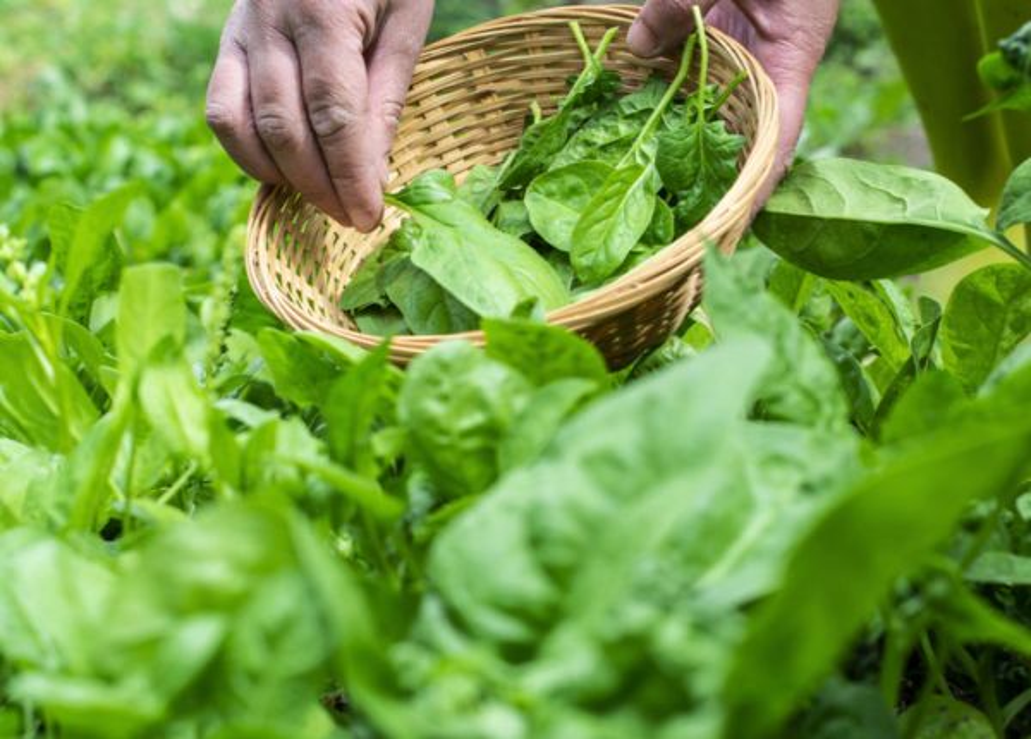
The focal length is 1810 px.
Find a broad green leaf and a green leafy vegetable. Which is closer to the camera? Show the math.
Broad green leaf: at (598, 500), depth ≈ 54.8 cm
Green leafy vegetable: at (473, 251), depth ≈ 87.8 cm
Depths: 54.8 < 87.8
Answer: broad green leaf
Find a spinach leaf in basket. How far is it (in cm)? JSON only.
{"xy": [622, 196], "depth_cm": 88.4}
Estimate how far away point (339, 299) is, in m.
0.968
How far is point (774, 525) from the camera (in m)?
0.571
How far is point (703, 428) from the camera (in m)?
0.544
